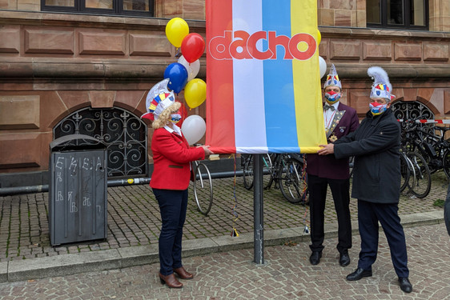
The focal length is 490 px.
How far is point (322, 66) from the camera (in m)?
6.160
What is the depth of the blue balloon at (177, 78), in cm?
608.2
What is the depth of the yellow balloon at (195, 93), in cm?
625.4
